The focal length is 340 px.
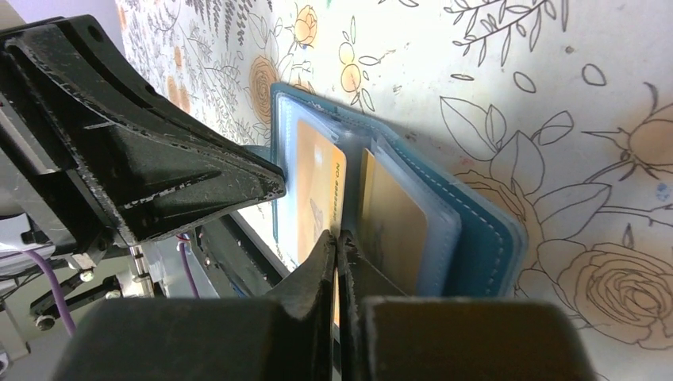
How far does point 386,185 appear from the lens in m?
0.12

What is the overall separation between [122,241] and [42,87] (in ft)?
0.25

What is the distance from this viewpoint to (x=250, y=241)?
0.30 meters

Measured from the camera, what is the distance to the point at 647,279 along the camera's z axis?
8.0cm

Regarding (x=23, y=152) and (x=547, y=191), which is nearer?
(x=547, y=191)

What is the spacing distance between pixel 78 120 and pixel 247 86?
0.10 meters

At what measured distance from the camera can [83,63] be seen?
0.458ft

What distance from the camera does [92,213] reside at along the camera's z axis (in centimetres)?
16.2

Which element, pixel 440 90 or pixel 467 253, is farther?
pixel 440 90

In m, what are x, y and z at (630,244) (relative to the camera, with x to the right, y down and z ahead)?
(0.069, 0.012, 0.080)

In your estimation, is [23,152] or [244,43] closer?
[23,152]

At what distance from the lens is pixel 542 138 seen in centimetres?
9.0

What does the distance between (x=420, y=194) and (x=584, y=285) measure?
0.05 m

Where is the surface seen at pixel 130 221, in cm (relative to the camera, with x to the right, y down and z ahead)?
(-10.2, 1.3, 16.6)

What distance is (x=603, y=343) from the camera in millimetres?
90

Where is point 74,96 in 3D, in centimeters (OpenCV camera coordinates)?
(-10.2, -3.8, 13.0)

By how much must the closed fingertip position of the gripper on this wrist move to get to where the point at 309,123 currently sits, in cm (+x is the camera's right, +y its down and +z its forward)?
(-1.3, -5.0, 0.3)

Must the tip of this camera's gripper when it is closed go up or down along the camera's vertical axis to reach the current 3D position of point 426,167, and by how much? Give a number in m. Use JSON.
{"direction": "up", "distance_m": 0.027}

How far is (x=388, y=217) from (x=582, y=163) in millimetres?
56

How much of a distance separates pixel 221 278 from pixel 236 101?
21.5 centimetres

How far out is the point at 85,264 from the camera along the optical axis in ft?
0.51

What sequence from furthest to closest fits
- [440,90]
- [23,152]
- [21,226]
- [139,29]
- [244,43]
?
[139,29], [21,226], [244,43], [23,152], [440,90]

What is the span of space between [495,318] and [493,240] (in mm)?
53

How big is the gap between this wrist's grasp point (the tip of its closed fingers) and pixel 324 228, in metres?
0.009

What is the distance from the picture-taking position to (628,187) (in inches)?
3.08

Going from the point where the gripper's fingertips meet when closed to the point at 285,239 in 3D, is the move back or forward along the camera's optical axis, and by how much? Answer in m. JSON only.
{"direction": "forward", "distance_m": 0.064}

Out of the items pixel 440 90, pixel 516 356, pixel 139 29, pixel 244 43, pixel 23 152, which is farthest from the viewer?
pixel 139 29
